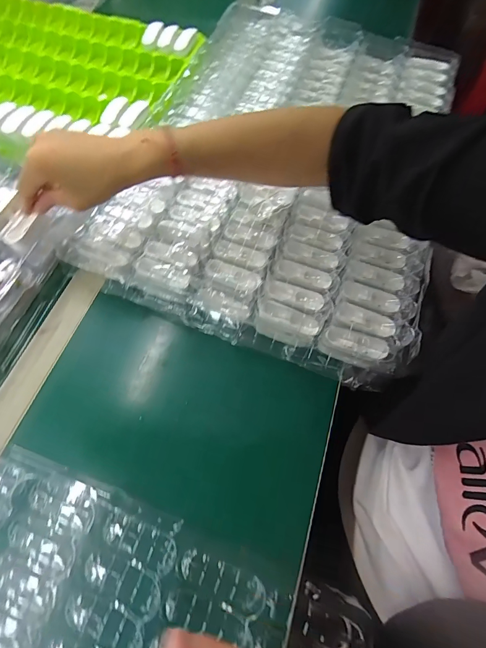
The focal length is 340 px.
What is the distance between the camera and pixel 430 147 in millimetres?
272

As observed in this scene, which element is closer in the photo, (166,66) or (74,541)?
(74,541)

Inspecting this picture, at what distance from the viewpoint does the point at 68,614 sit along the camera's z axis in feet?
0.861

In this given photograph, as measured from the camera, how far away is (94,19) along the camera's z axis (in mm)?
672

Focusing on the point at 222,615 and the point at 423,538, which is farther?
the point at 423,538

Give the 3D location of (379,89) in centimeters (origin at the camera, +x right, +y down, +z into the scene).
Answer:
(21.2, -37.0, 57.7)

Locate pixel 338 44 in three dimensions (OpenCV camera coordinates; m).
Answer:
(0.161, -0.480, 0.624)

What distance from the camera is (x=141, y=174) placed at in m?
0.322

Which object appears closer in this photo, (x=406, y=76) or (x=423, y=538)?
(x=423, y=538)

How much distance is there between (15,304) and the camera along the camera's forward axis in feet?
1.244

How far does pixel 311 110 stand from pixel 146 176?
0.163m

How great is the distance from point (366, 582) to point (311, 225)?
0.413 metres

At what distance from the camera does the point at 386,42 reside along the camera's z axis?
604 mm

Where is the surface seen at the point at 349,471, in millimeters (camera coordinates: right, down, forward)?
(136, 192, 451)

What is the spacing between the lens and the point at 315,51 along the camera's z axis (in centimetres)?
62.3

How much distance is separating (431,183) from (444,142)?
0.027 m

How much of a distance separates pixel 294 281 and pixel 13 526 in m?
0.367

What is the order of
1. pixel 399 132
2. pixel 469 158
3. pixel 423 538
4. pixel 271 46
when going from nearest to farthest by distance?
pixel 469 158 → pixel 399 132 → pixel 423 538 → pixel 271 46

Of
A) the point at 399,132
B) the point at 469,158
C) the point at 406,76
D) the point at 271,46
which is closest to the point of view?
the point at 469,158

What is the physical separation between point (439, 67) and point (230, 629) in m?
0.799

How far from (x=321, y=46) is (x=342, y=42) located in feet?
0.135

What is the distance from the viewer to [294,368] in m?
0.378

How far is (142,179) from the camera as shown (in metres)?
0.326
